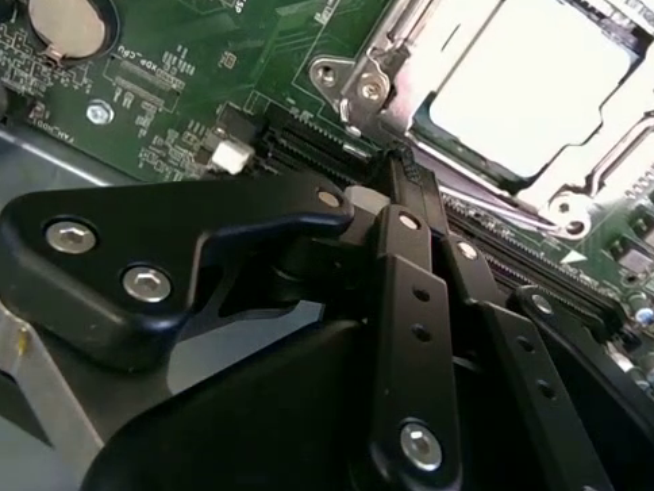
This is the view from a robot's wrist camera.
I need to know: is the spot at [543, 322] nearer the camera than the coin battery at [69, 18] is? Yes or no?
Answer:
Yes.
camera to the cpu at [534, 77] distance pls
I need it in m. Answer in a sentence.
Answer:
The picture puts the cpu at [534, 77] at a depth of 0.138 m.
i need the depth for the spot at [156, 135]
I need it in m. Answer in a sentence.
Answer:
In camera coordinates, the spot at [156, 135] has a depth of 0.169 m.
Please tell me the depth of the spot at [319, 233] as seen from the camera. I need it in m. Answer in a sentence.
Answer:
Looking through the camera, the spot at [319, 233] is about 0.111 m away.
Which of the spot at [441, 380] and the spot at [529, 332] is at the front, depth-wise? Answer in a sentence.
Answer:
The nearer to the camera, of the spot at [441, 380] and the spot at [529, 332], is the spot at [441, 380].
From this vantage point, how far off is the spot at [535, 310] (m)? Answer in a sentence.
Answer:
The camera sees the spot at [535, 310] at a depth of 0.115 m.
